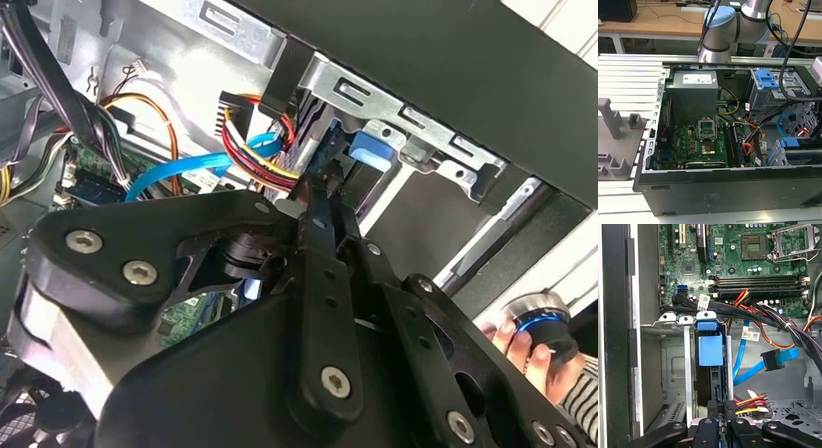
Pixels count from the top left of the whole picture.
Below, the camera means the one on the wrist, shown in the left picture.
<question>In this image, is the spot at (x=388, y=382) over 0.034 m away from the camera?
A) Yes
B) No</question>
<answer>A</answer>
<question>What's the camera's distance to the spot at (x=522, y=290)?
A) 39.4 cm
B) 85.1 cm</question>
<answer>A</answer>
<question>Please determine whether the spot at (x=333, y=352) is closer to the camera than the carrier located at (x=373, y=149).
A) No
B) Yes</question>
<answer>B</answer>
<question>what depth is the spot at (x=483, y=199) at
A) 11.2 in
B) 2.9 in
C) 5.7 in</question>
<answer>C</answer>
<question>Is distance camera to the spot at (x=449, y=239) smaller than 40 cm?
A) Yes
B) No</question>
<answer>A</answer>
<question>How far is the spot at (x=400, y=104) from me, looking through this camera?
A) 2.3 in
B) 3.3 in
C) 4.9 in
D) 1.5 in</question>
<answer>C</answer>
